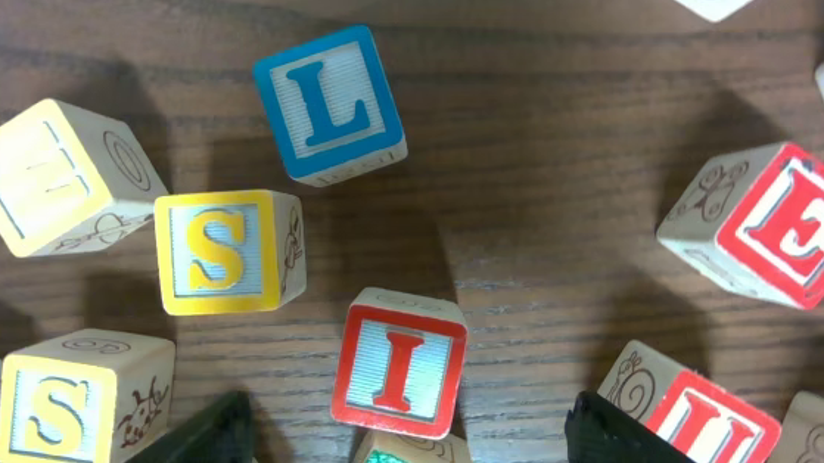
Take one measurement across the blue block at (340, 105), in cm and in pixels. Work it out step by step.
Real span: about 3.0 cm
Edge pixels: (271, 129), (389, 89)
Apparent span = sqrt((389 - 271)^2 + (129 - 89)^2) = 125 px
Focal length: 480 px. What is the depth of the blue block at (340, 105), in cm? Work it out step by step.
Depth = focal length * real span / apparent span = 480 * 3.0 / 125 = 11.5 cm
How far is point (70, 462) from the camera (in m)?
0.122
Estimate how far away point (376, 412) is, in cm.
11.9
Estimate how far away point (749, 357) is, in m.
0.145
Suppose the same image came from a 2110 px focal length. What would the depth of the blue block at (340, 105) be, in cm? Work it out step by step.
Depth = focal length * real span / apparent span = 2110 * 3.0 / 125 = 50.6 cm
